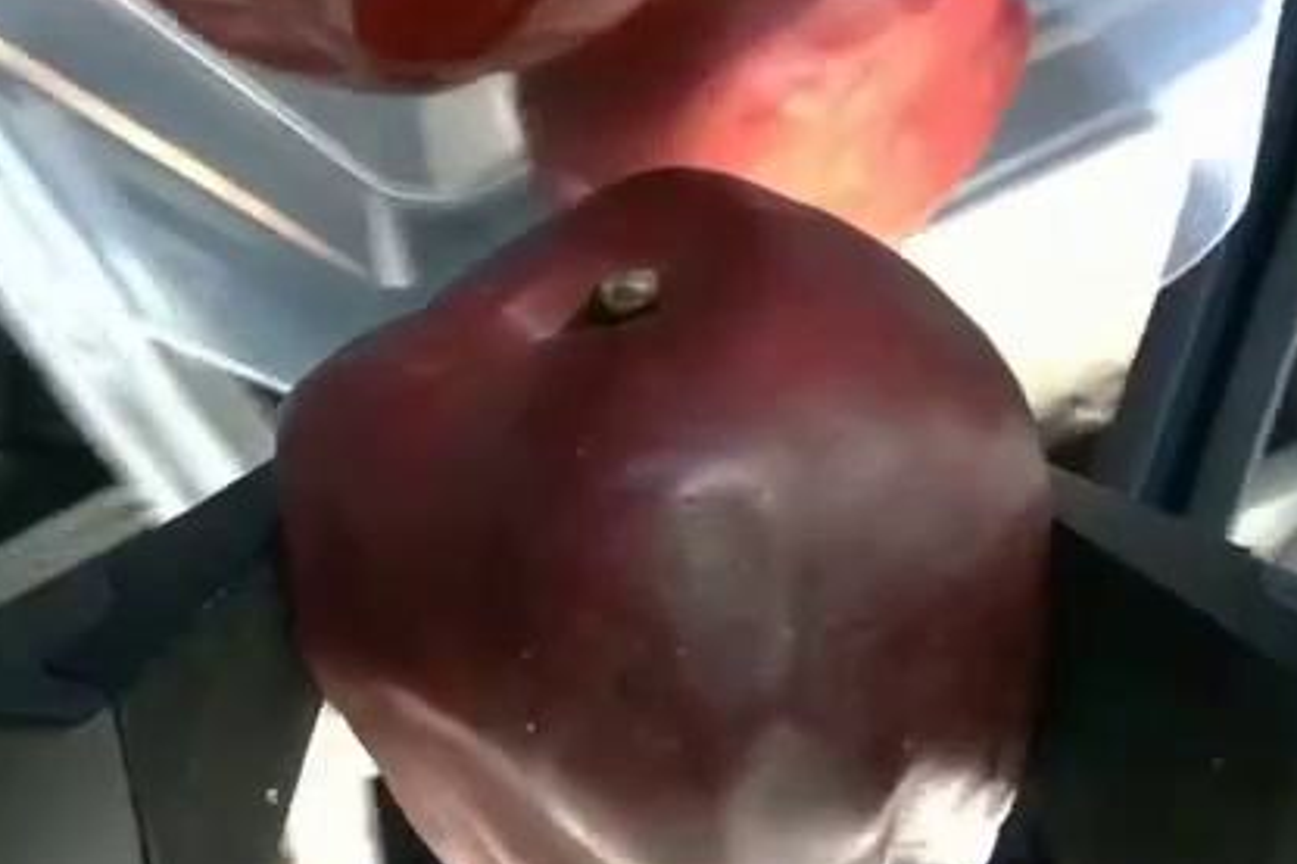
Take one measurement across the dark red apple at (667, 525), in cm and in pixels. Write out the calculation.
Actual size ≈ 6.3 cm
Edges: (285, 525), (1049, 525)
Size in the image = 1049 − 285 = 764 px
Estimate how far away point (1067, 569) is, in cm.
8.2
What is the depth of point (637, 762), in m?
0.070
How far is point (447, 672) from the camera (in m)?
0.075
